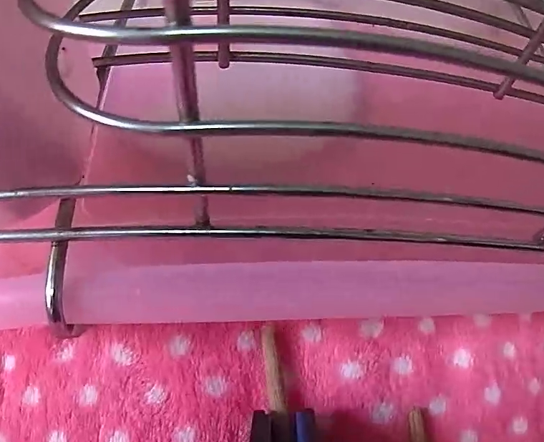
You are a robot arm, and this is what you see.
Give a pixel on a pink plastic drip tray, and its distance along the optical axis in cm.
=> 288,286, 10.8 cm
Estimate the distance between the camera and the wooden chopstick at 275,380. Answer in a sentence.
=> The wooden chopstick at 275,380 is at a depth of 12.4 cm.
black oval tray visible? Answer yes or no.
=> No
